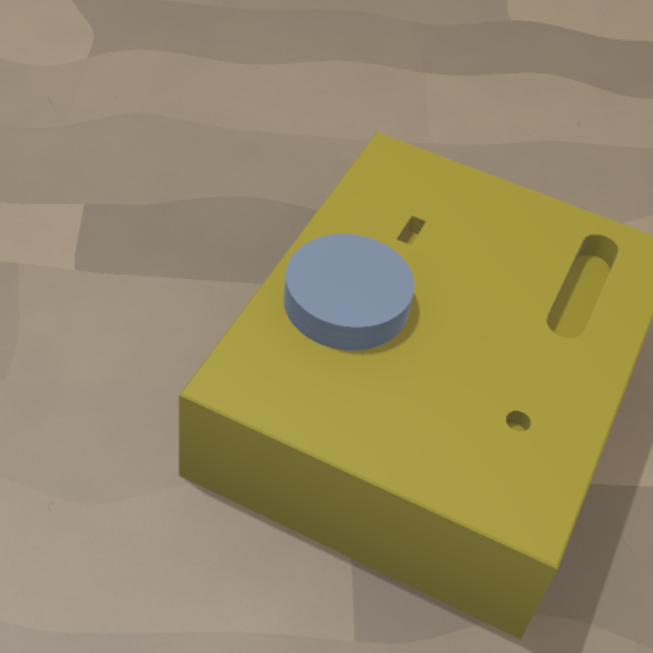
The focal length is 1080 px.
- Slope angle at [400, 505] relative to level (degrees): 89°
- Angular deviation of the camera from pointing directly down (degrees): 42°
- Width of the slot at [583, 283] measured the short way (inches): 0.4 in
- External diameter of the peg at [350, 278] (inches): 1.3 in
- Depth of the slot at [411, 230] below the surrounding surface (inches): 0.2 in
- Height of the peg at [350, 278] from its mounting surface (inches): 0.3 in
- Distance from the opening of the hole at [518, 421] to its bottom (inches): 0.2 in
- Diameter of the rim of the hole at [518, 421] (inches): 0.2 in
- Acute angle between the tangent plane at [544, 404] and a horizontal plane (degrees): 0°
